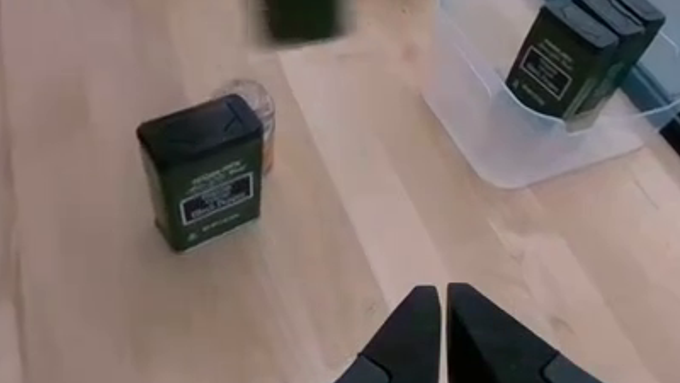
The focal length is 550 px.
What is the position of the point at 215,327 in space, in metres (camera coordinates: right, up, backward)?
(-0.067, -0.075, -0.306)

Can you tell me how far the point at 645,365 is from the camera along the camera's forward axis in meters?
0.32

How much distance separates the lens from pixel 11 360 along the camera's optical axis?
28.2 cm

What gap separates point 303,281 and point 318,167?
3.54 inches

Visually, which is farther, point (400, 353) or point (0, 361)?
point (0, 361)

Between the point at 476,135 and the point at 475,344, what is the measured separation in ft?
1.07

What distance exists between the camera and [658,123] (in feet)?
1.37

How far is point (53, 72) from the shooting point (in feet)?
1.33

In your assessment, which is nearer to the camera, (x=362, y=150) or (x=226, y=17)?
(x=362, y=150)

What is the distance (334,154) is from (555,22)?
0.616ft

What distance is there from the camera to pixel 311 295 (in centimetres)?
32.5

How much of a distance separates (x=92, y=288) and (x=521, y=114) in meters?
0.27

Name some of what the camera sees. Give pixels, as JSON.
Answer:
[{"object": "small jar", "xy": [259, 106]}]

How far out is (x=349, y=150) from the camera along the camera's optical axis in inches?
15.72

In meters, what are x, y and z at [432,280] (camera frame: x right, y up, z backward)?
(0.059, -0.056, -0.343)

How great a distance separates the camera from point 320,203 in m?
0.37

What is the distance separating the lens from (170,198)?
291mm

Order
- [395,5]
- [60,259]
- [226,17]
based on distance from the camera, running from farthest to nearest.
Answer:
[395,5] > [226,17] > [60,259]
